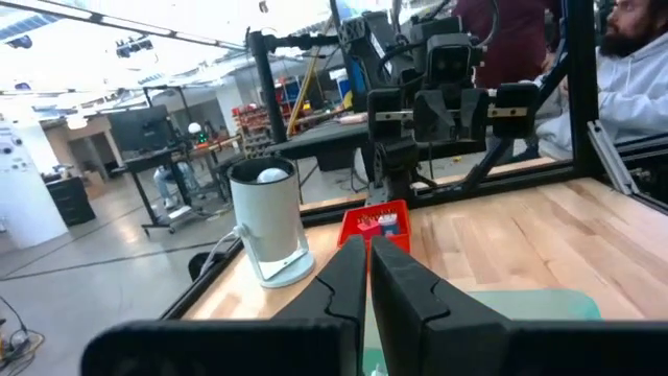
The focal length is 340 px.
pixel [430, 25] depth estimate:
0.42 m
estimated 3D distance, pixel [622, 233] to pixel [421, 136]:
0.32 m
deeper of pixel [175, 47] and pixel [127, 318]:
pixel [175, 47]
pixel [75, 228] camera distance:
4.82 m
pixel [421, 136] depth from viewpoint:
0.38 m
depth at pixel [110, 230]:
4.59 m
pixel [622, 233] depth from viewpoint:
0.45 m
